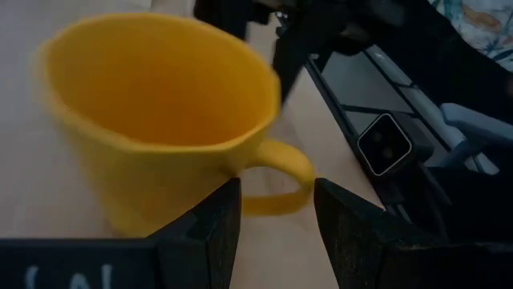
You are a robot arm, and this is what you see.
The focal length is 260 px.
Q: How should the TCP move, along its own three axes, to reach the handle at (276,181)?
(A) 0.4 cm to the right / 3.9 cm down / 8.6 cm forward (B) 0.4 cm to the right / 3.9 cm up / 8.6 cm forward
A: (A) 0.4 cm to the right / 3.9 cm down / 8.6 cm forward
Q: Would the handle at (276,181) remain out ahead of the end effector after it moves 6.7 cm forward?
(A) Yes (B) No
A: (A) Yes
